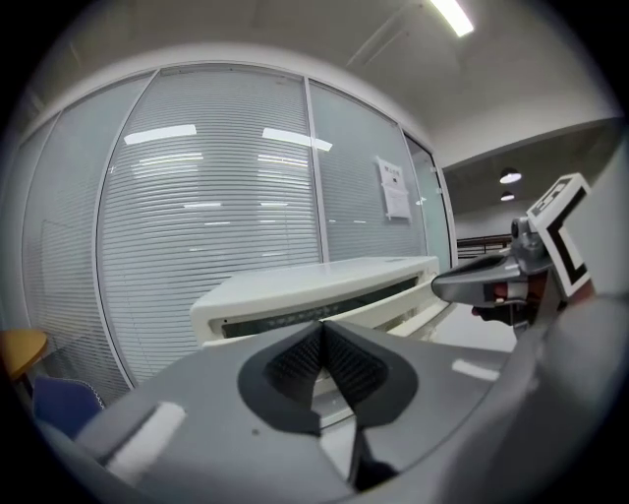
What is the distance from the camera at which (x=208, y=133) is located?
492 millimetres

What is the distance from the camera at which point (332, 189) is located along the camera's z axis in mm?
758

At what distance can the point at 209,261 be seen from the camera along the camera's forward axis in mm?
499

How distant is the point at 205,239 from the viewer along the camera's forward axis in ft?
1.628

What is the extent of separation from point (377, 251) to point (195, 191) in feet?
3.252

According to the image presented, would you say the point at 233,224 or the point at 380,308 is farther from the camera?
the point at 233,224

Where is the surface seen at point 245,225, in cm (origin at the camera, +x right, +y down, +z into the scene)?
(-28.4, -10.0, 56.6)

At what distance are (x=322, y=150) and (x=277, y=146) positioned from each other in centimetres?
26.1

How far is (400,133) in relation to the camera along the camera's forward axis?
3.850ft

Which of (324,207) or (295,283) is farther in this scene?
(324,207)

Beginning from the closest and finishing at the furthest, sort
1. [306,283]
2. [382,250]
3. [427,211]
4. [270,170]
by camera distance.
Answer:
[306,283], [270,170], [382,250], [427,211]

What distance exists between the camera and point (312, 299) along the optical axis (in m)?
0.159

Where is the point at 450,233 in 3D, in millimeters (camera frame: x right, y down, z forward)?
(1801, -220, 1552)

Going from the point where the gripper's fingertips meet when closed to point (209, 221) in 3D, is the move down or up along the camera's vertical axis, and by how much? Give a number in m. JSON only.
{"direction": "up", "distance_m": 0.165}

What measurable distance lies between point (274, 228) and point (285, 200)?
143 mm

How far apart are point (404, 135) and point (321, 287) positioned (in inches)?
80.33

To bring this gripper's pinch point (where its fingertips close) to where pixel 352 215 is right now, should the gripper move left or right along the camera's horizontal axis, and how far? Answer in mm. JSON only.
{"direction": "right", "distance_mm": 202}

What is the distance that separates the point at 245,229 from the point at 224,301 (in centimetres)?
49.7

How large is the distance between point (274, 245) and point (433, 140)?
2.850 metres

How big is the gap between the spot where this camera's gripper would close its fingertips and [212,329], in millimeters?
114

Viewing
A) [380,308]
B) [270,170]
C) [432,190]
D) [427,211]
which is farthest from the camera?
[432,190]

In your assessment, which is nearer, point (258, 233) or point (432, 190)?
point (258, 233)

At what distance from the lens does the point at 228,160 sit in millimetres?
538

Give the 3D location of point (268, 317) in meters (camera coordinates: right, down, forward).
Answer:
(-0.051, 0.074, 0.150)

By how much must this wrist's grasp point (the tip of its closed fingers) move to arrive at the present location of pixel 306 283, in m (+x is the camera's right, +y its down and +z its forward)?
(-0.019, -0.012, 0.070)

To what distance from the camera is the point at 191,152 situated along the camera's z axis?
462mm

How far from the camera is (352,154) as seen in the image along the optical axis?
84.0 centimetres
